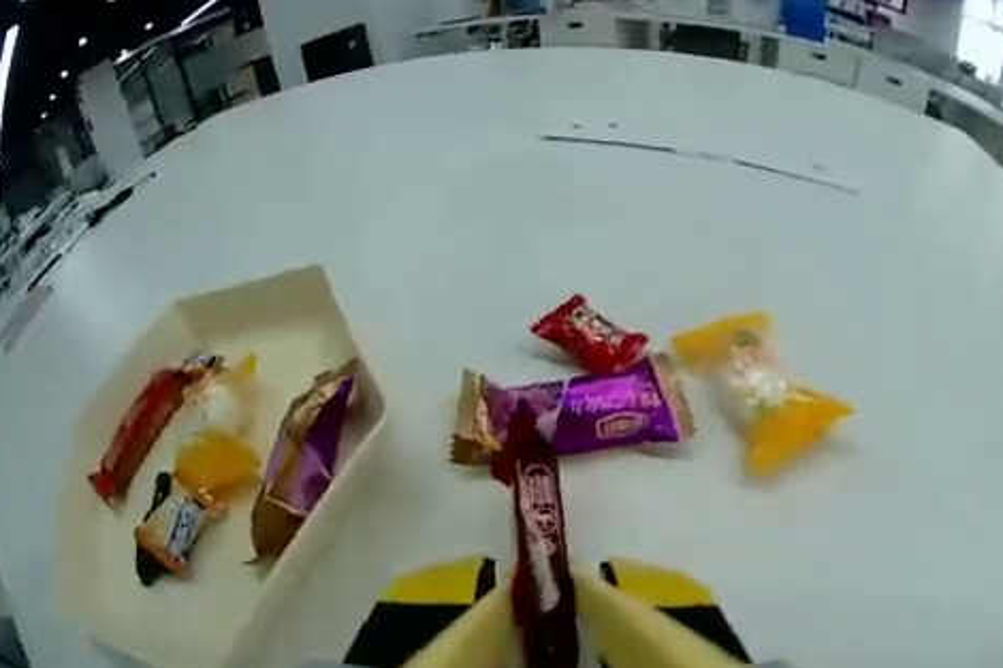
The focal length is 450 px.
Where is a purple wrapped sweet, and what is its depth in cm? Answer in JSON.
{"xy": [579, 417], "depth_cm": 15.3}
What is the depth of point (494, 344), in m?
0.200
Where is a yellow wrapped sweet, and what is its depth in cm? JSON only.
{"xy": [756, 391], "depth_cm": 15.4}
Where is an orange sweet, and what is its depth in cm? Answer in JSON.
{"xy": [216, 468], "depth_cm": 13.9}
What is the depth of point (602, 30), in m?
1.664
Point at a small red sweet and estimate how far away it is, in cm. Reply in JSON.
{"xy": [587, 334], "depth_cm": 18.2}
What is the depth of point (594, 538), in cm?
13.8
